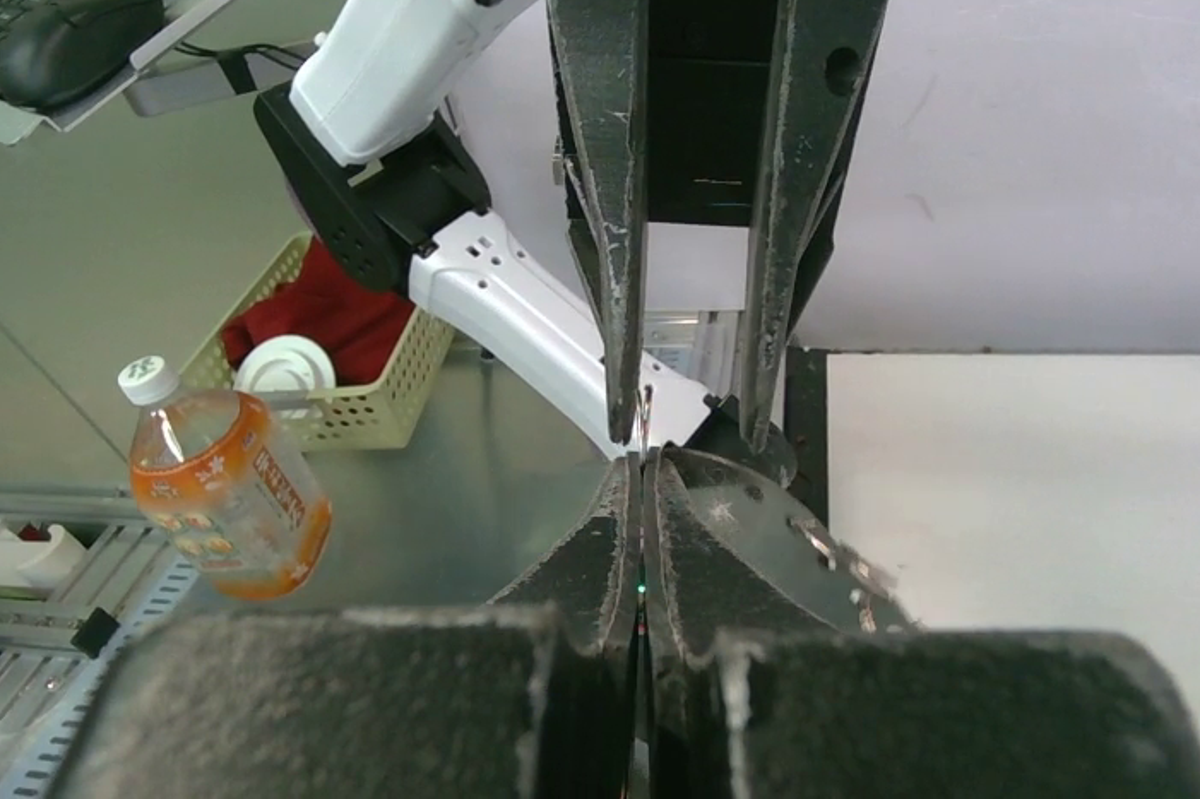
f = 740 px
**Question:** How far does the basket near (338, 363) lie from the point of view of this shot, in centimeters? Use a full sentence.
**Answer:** The basket near (338, 363) has a depth from the camera of 71.6 centimeters.

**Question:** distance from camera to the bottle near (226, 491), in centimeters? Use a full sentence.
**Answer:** Along the camera's viewing axis, the bottle near (226, 491) is 48.5 centimeters out.

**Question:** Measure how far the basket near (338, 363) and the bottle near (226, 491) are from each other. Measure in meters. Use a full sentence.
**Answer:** A straight line from the basket near (338, 363) to the bottle near (226, 491) would be 0.250 meters long.

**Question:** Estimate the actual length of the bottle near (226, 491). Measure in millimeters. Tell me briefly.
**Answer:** Lengthwise, the bottle near (226, 491) comes in at around 195 millimeters.

